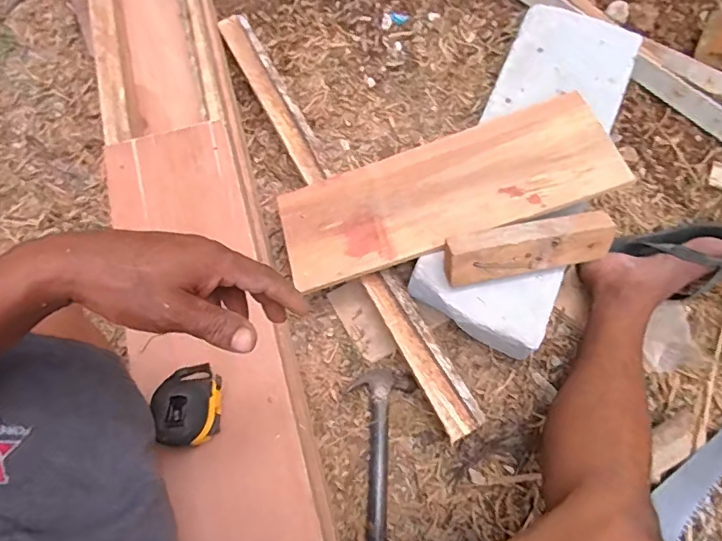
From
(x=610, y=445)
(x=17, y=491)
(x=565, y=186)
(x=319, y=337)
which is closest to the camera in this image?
(x=17, y=491)

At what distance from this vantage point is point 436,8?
3.454 feet

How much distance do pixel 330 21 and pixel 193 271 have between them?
0.900 meters

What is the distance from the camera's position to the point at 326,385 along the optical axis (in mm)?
773

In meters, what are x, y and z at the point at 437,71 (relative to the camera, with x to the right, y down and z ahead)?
(0.154, -0.401, 1.002)

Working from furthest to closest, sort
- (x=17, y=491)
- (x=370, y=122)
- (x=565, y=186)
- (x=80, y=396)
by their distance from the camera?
(x=370, y=122) → (x=565, y=186) → (x=80, y=396) → (x=17, y=491)

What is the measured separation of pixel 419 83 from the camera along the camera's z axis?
997 mm

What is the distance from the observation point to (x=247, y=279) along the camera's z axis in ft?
1.084

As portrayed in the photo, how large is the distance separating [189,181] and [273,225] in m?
0.172

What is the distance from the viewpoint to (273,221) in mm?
872

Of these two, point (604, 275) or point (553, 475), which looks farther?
point (604, 275)

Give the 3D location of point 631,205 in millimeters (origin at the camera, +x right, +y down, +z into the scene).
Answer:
(483, -116, 890)

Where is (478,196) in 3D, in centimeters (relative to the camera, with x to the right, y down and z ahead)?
(17.7, -11.1, 74.8)

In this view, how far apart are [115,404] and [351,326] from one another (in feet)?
1.422

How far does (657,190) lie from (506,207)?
0.381 meters

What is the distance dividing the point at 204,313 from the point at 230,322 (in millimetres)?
18

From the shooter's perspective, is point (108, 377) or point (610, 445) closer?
point (108, 377)

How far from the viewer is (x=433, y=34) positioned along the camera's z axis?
3.368ft

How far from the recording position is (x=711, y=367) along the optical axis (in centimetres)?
77.2

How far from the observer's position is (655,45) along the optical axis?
3.235 feet

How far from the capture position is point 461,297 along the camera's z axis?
0.706m

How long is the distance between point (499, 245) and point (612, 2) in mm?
722
